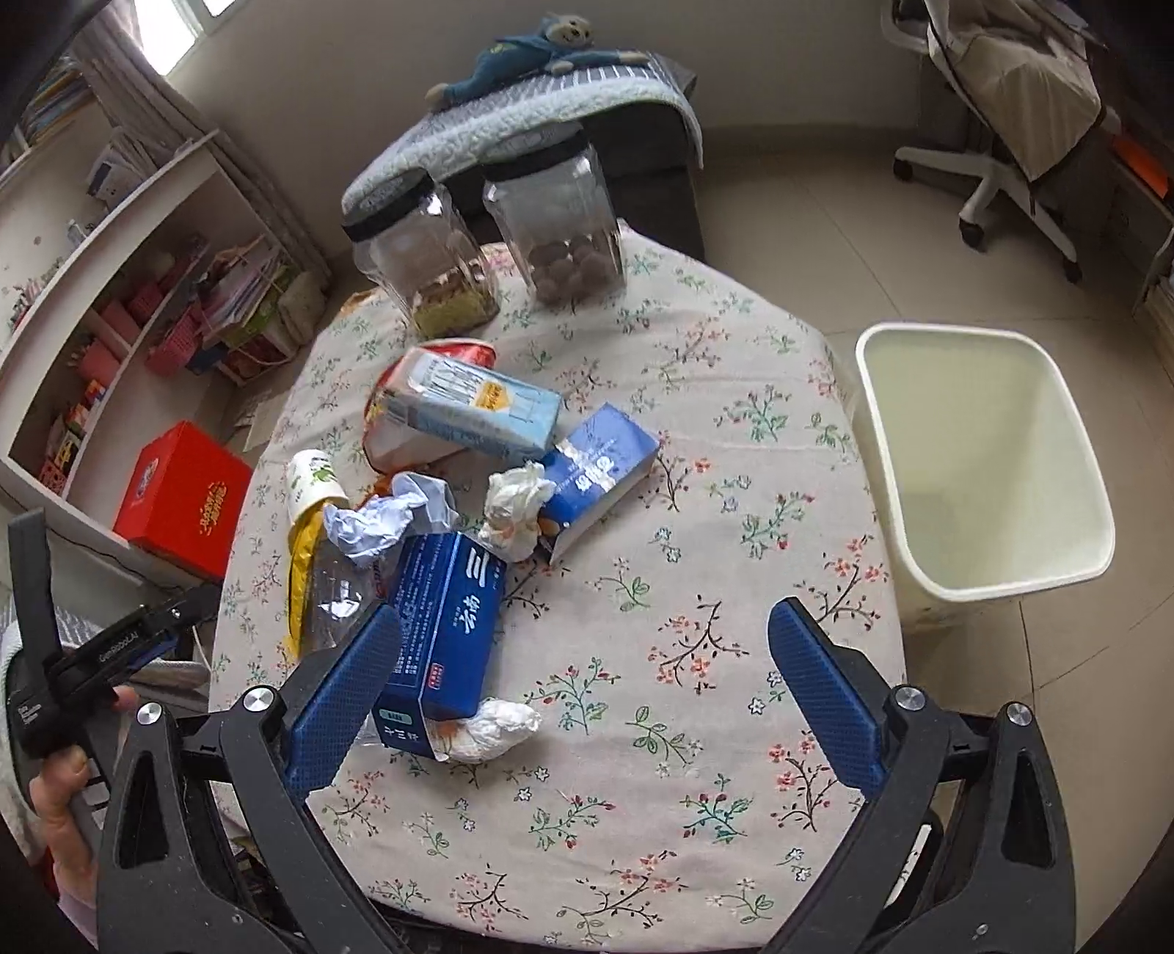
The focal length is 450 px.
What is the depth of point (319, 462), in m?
0.346
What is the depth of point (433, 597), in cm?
24.4
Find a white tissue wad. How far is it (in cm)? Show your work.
Pixel: (519, 492)
Opposite edges: (497, 555), (529, 461)
Span in pixels = √((529 − 497)² + (555 − 461)²) = 99 px
Actual span ≈ 6.2 cm
Distance = focal length × actual span / span in pixels = 450 × 6.2 / 99 = 28.2 cm
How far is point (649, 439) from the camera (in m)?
0.292
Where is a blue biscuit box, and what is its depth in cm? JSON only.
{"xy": [446, 588], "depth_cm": 24.4}
